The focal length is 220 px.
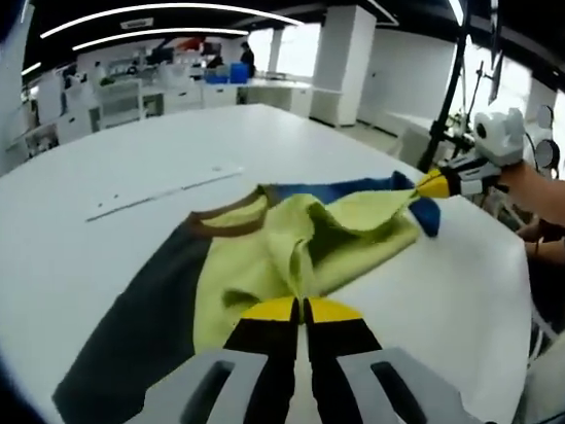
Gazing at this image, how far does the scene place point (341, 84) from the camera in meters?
3.405

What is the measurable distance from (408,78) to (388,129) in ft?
3.989

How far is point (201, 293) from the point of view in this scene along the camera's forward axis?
0.610 ft

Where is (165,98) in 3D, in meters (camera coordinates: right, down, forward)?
(-1.143, -1.062, 1.660)

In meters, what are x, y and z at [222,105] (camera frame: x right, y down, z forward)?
(-0.655, -1.123, 2.076)

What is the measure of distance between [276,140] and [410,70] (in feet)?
14.530

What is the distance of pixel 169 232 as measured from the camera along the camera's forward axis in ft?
0.815

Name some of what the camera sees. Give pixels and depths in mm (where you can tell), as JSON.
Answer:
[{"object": "dark stand", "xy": [438, 131], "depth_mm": 567}, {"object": "white table", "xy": [86, 272]}, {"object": "thin pale strip", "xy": [159, 195], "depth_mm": 305}, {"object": "seated person", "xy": [558, 277]}, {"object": "brown collar", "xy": [233, 220], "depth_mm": 272}]

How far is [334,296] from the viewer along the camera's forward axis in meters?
0.201

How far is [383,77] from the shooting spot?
3.583m

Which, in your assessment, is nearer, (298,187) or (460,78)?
(298,187)

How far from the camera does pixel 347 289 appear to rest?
0.685 ft

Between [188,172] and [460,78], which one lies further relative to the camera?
[460,78]

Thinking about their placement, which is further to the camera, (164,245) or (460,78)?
(460,78)

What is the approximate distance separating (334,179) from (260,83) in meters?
2.555

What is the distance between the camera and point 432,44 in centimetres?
249.6

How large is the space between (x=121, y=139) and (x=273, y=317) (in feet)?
2.212

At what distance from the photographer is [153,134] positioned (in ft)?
1.731
